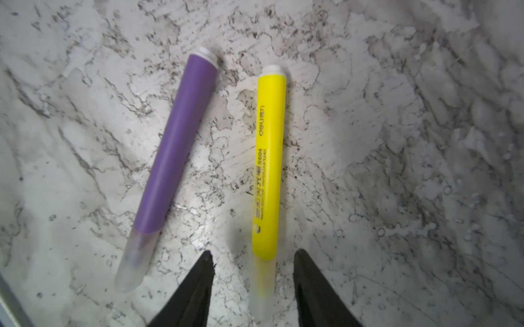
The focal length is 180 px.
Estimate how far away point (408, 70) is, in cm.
10.6
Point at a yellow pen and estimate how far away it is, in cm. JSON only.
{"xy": [269, 158], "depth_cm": 9.6}
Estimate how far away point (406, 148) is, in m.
0.11
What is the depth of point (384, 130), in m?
0.11
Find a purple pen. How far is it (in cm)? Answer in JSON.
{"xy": [175, 141], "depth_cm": 9.7}
